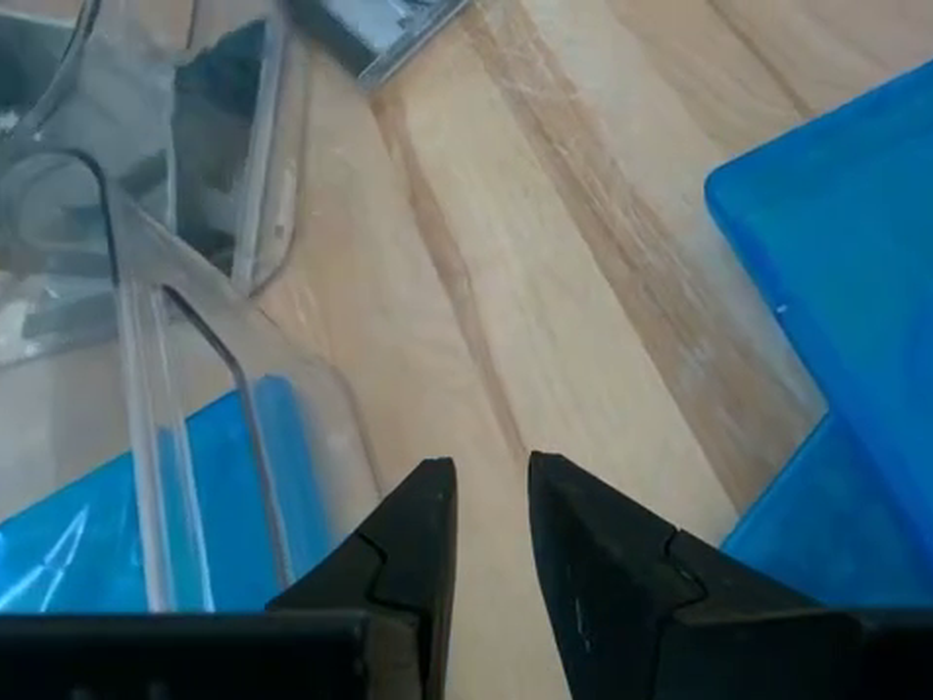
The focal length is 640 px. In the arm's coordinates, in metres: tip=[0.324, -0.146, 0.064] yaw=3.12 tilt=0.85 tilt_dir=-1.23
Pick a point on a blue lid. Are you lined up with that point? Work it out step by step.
Blue lid: at (881, 214)
Going straight down, the gripper lands at: (570, 537)
Error right in the image ≈ 0.085 m
Error up in the image ≈ 0.065 m
Image right, in the arm's axes = (cos(yaw), sin(yaw)) = (cos(3.12), sin(3.12)) = (-1.000, 0.022)
Image up, in the arm's axes = (-sin(yaw), cos(yaw)) = (-0.022, -1.000)
Move = error right × image right + error up × image up = 0.085 × (-1.000, 0.022) + 0.065 × (-0.022, -1.000) = (-0.086, -0.063) m
Goal = tip + move = (0.324, -0.146) + (-0.086, -0.063) = (0.238, -0.209) m
Distance to move = √((-0.086)² + (-0.063)²) = 0.107 m
Lined up (within 0.02 m)? 0.107 ≥ 0.02, so no
